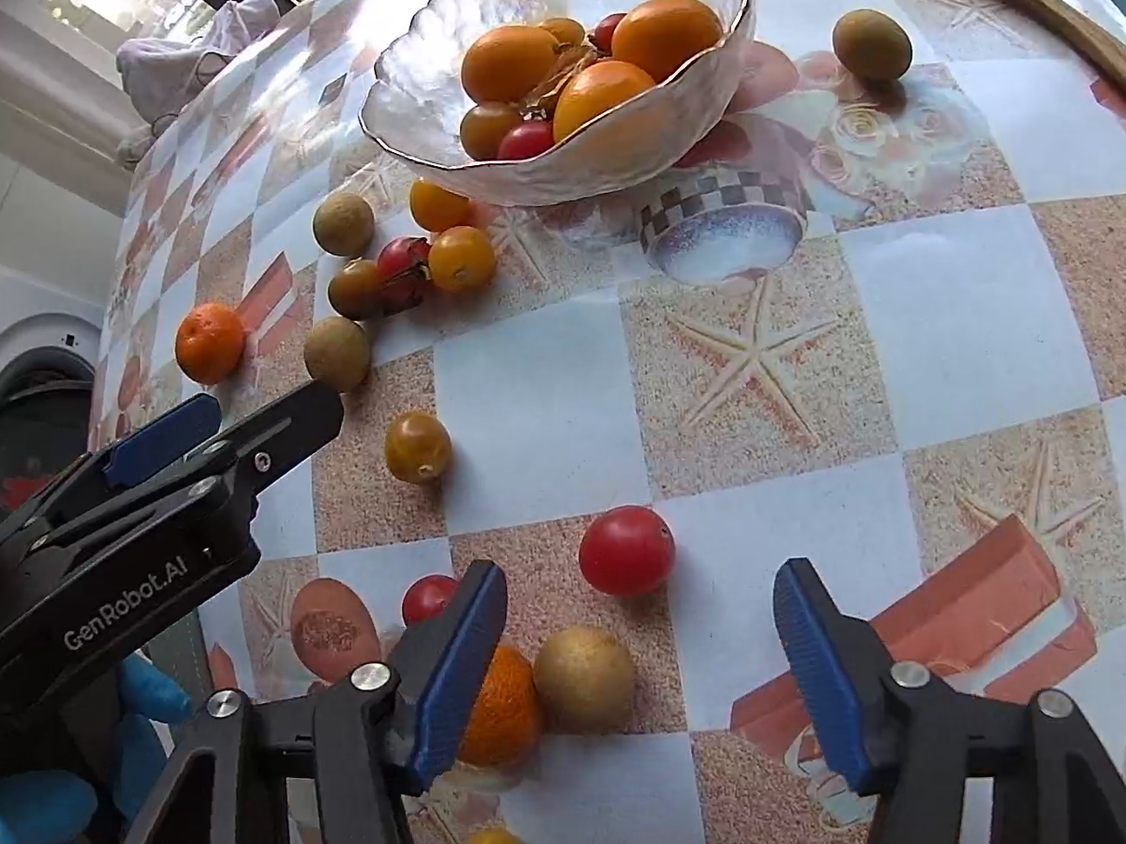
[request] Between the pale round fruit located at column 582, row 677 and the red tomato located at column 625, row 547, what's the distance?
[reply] 3.3 cm
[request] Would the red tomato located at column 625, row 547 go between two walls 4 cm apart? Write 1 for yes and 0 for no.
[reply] 1
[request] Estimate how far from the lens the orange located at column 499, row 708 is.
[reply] 11.5 cm
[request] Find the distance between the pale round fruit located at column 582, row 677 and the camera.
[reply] 11.6 cm
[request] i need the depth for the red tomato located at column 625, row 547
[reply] 12.1 cm
